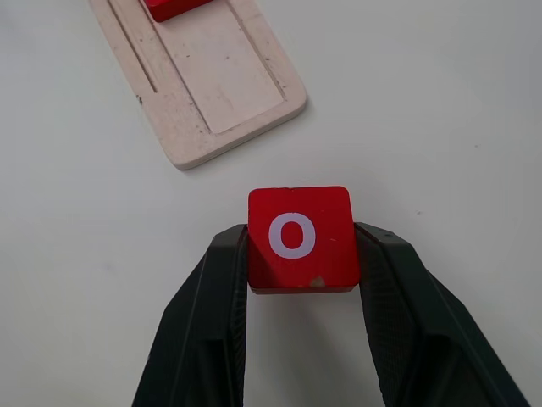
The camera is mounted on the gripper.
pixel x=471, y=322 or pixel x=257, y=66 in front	pixel x=471, y=322
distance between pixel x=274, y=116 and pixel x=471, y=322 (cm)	9.2
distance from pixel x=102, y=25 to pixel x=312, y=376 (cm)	15.3
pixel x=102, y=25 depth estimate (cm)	13.2
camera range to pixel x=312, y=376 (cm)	10.9
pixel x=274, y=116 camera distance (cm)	12.7
